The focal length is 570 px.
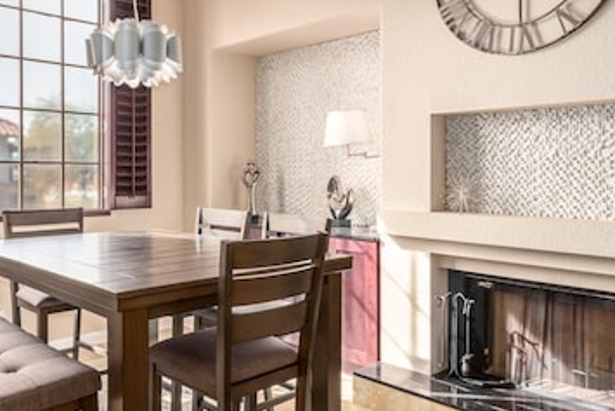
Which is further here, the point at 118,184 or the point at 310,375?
the point at 118,184

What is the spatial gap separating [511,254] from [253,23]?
90.5 inches

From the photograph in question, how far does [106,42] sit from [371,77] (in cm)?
196

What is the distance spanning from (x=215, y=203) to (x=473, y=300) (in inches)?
80.8

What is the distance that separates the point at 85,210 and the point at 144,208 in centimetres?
49

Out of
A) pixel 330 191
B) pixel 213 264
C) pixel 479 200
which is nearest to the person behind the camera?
pixel 213 264

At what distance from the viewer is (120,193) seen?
4058 millimetres

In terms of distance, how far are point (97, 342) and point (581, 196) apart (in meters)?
3.21

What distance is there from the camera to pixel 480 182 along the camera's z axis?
3.03m

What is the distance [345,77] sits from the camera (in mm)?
3838

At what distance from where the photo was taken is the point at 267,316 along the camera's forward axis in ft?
5.96

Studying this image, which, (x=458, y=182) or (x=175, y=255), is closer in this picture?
(x=175, y=255)

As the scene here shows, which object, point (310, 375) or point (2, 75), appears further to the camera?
point (2, 75)

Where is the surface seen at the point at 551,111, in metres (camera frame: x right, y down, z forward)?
(1.16, -0.45, 2.79)

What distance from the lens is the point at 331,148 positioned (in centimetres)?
394

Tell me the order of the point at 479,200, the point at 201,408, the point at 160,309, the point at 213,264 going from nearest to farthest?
the point at 160,309, the point at 213,264, the point at 201,408, the point at 479,200

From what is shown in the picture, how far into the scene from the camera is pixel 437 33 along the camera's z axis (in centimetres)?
291

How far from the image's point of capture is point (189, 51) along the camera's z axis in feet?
14.6

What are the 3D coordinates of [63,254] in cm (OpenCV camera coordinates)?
(-99, 19, 225)

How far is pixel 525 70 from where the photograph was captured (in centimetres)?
262

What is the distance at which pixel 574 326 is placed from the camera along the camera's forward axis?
2769mm

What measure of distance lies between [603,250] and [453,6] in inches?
52.4

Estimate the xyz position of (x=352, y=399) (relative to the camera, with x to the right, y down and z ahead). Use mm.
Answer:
(228, 1015, 3098)
